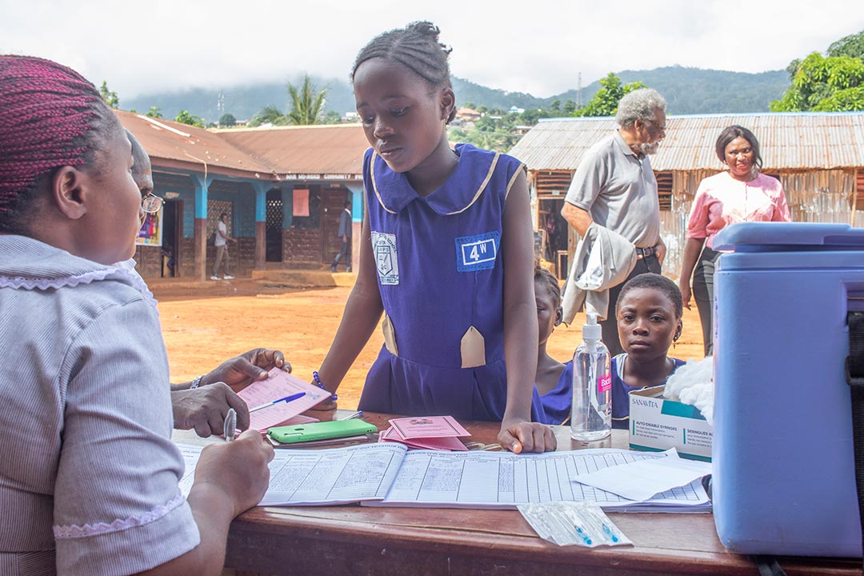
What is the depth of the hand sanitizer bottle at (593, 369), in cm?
164.2
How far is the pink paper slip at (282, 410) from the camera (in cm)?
177.1
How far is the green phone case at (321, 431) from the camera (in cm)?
159.3
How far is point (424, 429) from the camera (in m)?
1.579
